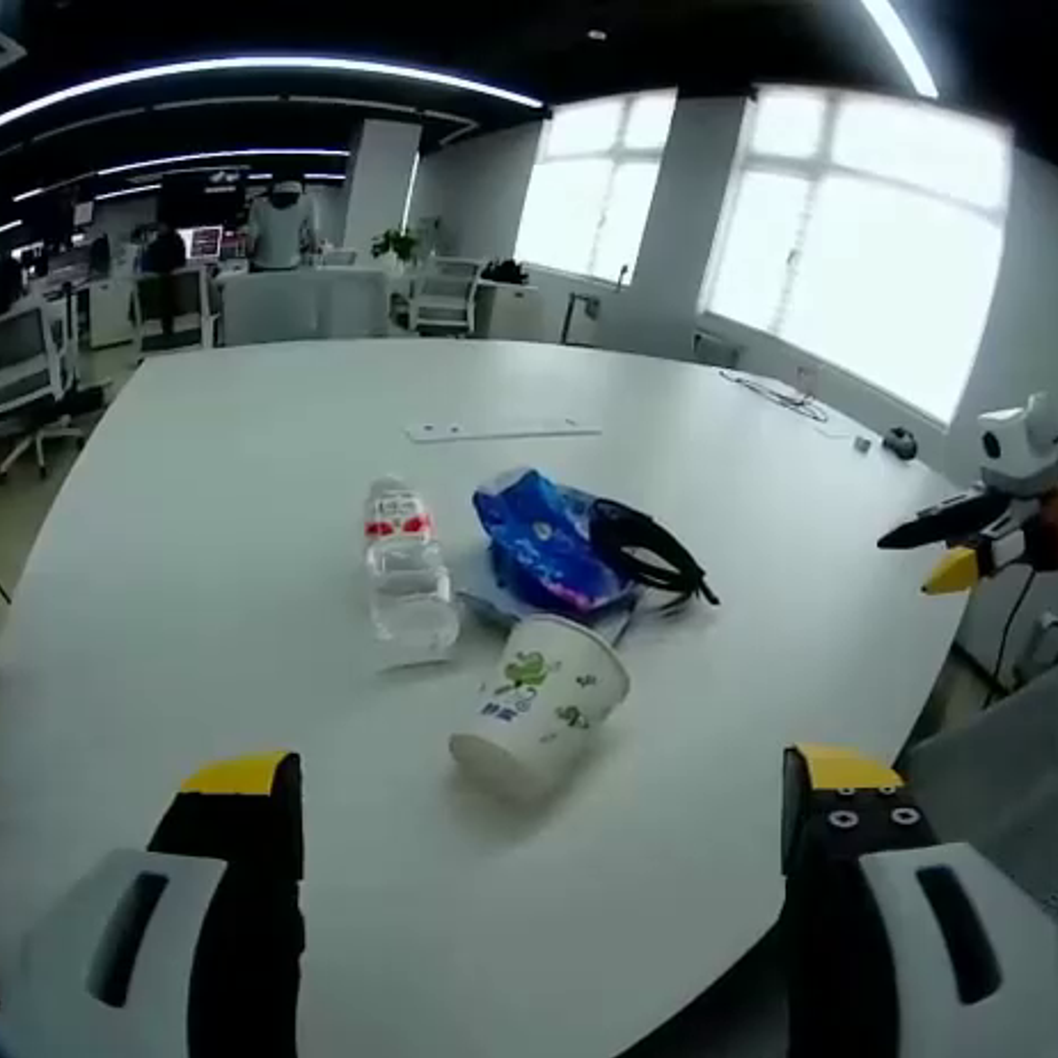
the white paper cup located at (557, 685)_width - 6 cm
the bottle located at (408, 585) vs the blue plastic packet located at (537, 520) farther - the blue plastic packet
the bottle located at (408, 585) distance from the blue plastic packet located at (537, 520) - 13 cm
